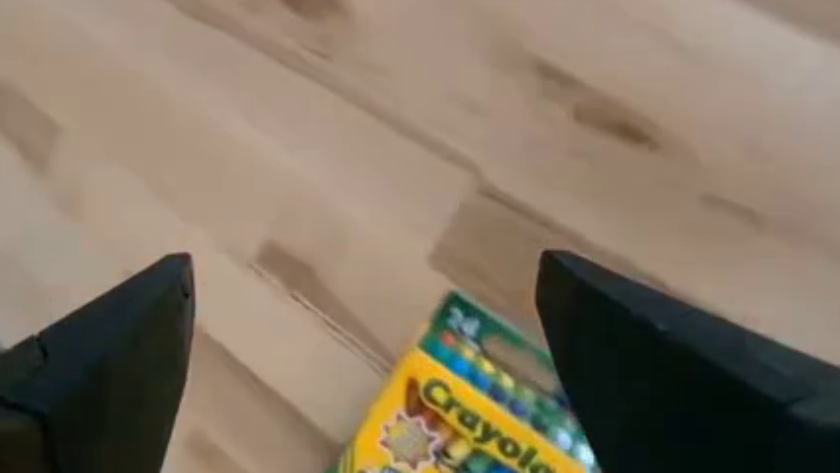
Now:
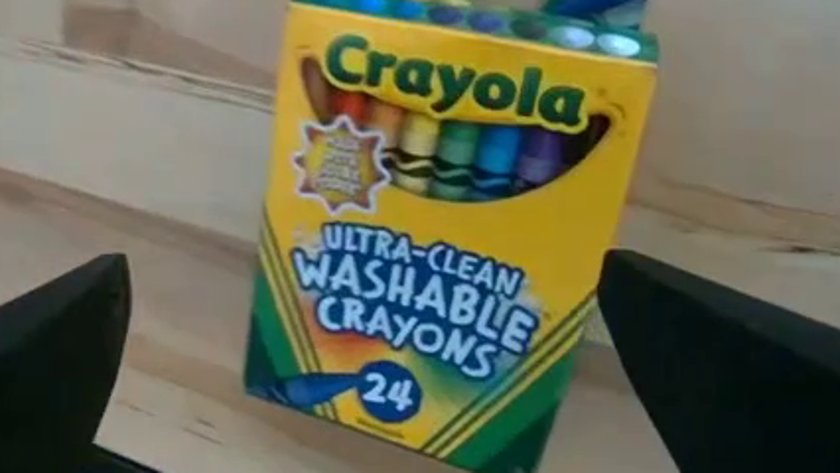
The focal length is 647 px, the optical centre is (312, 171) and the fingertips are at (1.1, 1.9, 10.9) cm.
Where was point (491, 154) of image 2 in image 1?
out of view
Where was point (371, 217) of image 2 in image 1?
out of view
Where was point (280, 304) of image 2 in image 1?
out of view
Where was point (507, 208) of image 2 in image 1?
out of view
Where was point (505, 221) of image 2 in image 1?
out of view
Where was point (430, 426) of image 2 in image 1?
out of view
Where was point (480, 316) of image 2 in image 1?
out of view
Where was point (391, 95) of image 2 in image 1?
[452, 421]
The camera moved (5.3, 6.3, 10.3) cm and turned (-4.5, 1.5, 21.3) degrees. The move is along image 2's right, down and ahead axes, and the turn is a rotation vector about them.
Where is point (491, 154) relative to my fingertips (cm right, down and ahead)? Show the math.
Same point in image 1: out of view, so can't triangulate
Depth by eye ~ 12.8 cm
Right of the camera = (x - centre x) * depth / focal length = (491 - 312) * 12.8 / 647 = 3.5 cm
Down from the camera = (y - centre y) * depth / focal length = (154 - 171) * 12.8 / 647 = -0.3 cm
From the fingertips = (right, down, depth) - fingertips = (3.5, -0.3, 12.8) - (1.1, 1.9, 10.9) = (2.4, -2.2, 1.9) cm
Between the fingers? no
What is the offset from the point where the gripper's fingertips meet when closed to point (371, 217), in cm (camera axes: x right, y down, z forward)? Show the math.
Same point in image 1: out of view, so can't triangulate
Depth by eye ~ 14.0 cm
Right of the camera = (x - centre x) * depth / focal length = (371 - 312) * 14.0 / 647 = 1.3 cm
Down from the camera = (y - centre y) * depth / focal length = (217 - 171) * 14.0 / 647 = 1.0 cm
From the fingertips = (right, down, depth) - fingertips = (1.3, 1.0, 14.0) - (1.1, 1.9, 10.9) = (0.2, -0.9, 3.1) cm
Between the fingers? no
